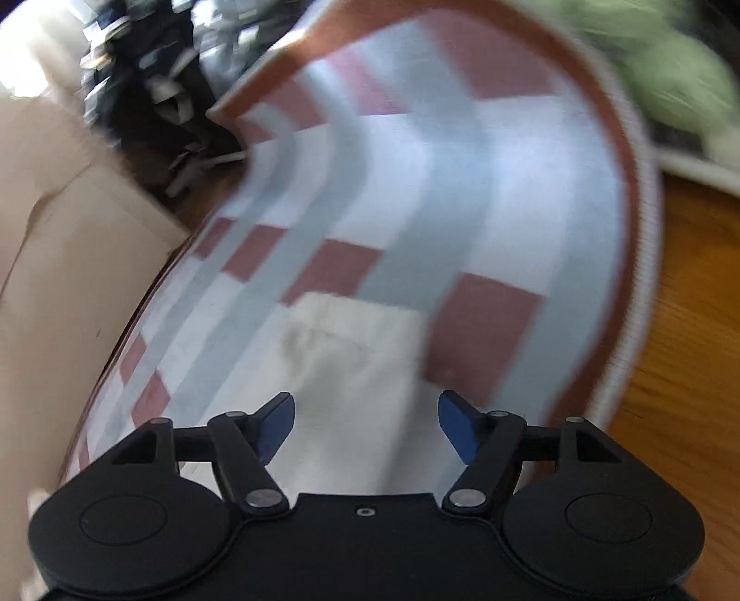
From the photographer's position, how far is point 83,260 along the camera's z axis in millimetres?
380

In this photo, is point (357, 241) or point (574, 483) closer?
point (574, 483)

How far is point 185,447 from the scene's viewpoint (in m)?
0.08

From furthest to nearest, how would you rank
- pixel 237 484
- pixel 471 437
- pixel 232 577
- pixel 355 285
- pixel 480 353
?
pixel 355 285
pixel 480 353
pixel 471 437
pixel 237 484
pixel 232 577

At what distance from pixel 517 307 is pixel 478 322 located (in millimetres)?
22

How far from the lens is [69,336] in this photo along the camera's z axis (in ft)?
1.28

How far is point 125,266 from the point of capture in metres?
0.43

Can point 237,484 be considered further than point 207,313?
No

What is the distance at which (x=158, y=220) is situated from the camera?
0.45 metres

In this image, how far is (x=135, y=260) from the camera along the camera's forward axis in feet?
1.44

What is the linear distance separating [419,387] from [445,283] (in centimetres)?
6.3

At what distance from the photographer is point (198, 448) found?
0.08m

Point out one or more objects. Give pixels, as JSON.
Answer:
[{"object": "beige sofa", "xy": [60, 258]}]

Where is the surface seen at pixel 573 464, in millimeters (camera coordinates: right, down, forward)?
(46, 32, 62)

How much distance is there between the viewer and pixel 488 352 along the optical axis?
16.4 cm

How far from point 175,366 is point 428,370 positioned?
0.831ft

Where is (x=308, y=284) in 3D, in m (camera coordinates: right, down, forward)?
(-0.042, -0.028, 0.255)
